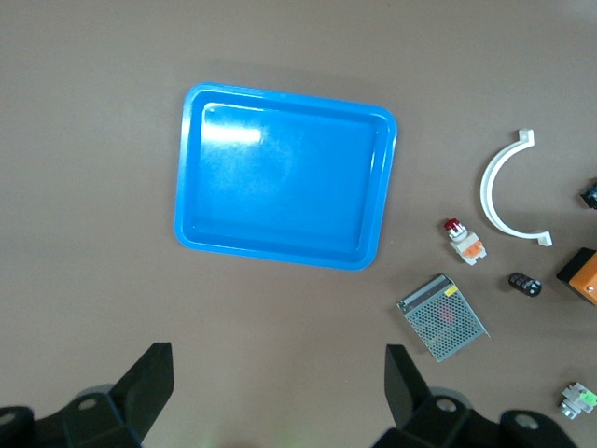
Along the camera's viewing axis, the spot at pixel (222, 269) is 0.628 m out.
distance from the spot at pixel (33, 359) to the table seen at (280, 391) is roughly 0.456 m
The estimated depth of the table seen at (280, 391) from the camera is 0.671 m.
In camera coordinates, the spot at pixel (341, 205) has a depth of 0.611 m.
